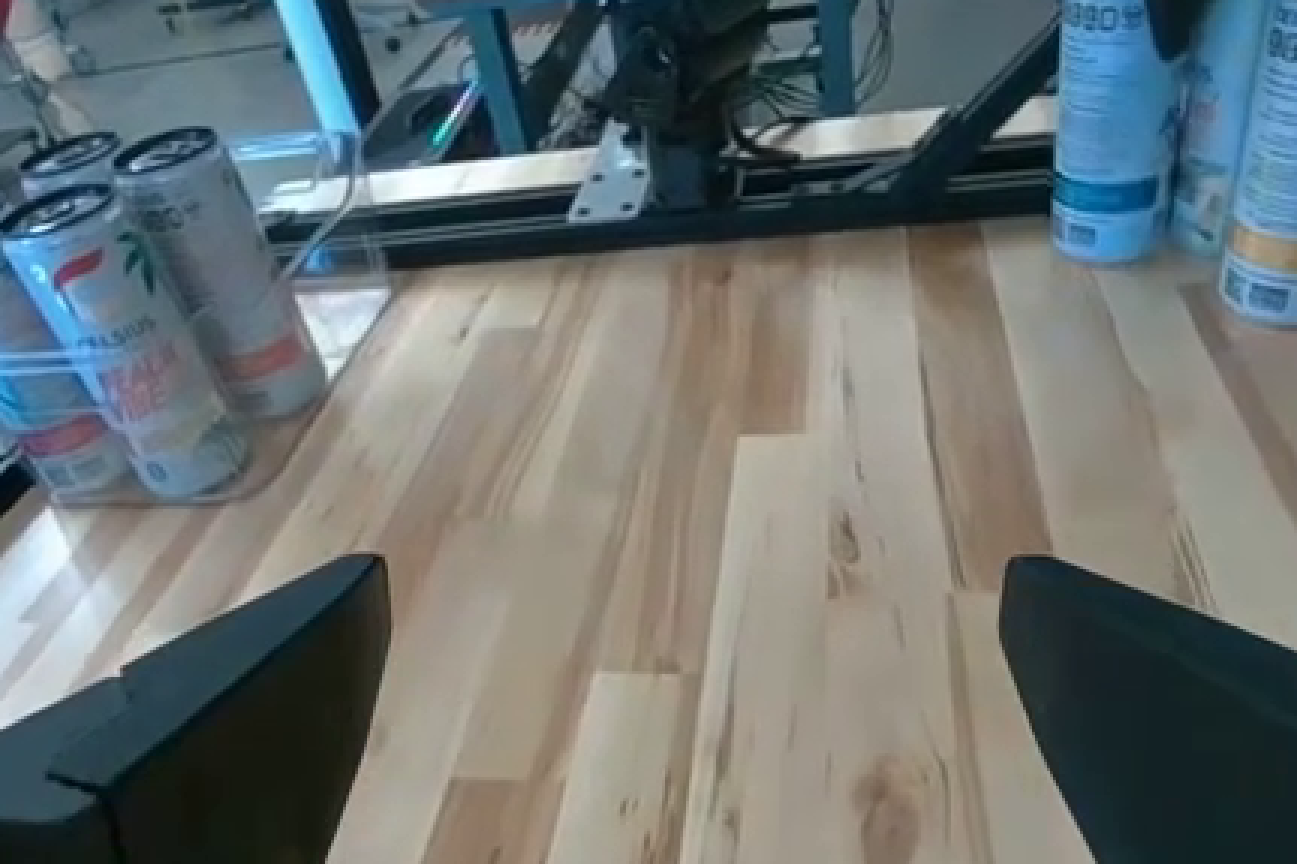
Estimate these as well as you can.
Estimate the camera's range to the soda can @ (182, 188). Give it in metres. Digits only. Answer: 0.480
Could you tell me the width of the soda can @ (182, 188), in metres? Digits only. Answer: 0.051
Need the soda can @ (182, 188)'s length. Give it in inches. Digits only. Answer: 6.4
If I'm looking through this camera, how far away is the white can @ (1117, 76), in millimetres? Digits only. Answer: 477
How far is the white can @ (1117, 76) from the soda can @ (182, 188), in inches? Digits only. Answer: 18.3
